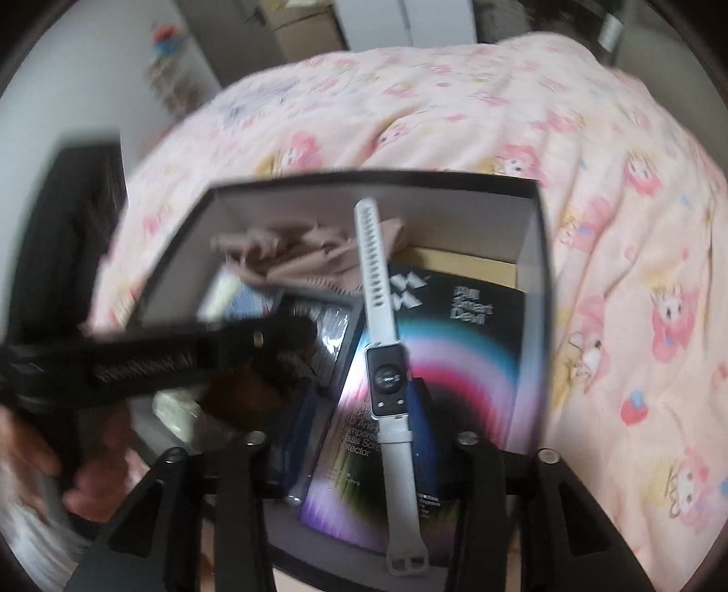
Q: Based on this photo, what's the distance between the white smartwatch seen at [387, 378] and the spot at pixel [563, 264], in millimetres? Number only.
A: 180
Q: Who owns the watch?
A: The photo can't tell me that.
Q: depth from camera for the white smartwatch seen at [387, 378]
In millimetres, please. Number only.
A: 125
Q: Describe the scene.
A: A white-strapped smartwatch lies across an open box holding a dark, colourful printed item, some crumpled brownish cloth and other things. The box sits on pale pink fabric with a cartoon print. Black gripper parts are in the foreground, and a hand holds a black device on the left.
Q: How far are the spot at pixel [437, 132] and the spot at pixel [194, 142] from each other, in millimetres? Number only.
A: 646
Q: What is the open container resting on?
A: Pink patterned bedding.
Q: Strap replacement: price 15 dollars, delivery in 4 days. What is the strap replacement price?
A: The strap replacement costs 15 dollars.
